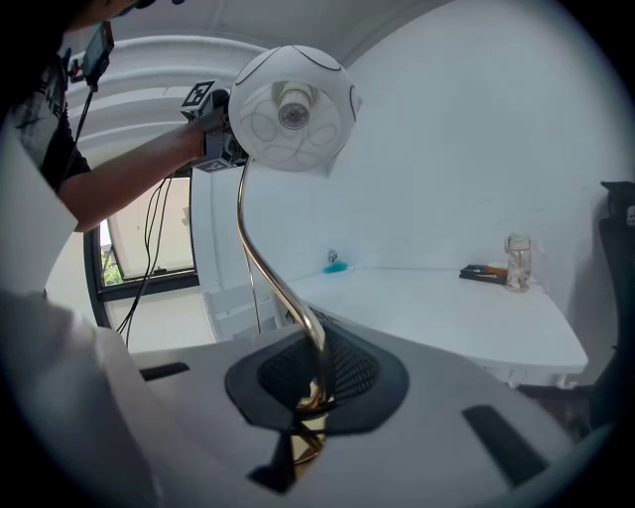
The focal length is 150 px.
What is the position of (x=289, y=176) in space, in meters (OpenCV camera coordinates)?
(-0.215, -0.548, 1.011)

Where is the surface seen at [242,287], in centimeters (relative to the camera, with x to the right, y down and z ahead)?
(-38.3, 18.0, 69.5)

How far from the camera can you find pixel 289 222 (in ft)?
3.29

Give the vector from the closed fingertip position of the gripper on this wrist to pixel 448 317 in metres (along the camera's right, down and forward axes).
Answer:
(0.318, 0.104, 0.169)

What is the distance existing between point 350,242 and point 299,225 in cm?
40.7

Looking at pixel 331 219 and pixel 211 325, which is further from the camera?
pixel 331 219

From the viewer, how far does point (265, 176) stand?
91.0cm

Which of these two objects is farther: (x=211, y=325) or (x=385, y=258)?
(x=385, y=258)

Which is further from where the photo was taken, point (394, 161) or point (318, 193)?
point (318, 193)

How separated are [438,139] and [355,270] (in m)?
0.95

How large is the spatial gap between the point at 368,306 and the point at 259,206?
0.82 metres

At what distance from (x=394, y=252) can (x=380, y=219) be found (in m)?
0.23

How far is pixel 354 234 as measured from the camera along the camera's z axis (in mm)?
1087

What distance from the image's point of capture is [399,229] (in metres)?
0.83

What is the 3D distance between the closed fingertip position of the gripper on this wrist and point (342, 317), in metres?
0.35

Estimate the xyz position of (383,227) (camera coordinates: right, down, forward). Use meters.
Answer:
(0.411, -0.151, 0.906)

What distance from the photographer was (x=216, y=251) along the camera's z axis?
73.5 cm

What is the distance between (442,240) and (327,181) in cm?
97.1

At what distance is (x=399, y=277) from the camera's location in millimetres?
687

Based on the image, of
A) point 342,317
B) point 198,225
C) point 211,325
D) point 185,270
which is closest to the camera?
point 342,317

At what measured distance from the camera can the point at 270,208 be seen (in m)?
0.93

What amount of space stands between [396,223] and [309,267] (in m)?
0.65

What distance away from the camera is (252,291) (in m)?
0.72

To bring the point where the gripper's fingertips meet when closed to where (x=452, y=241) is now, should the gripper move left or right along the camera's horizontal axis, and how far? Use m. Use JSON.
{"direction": "right", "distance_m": 0.676}

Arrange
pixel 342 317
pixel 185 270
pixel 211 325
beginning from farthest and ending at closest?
1. pixel 185 270
2. pixel 211 325
3. pixel 342 317

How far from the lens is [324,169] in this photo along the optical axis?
121.2 cm

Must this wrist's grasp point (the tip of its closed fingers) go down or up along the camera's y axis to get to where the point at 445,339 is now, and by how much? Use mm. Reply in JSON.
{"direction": "down", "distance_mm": 116}
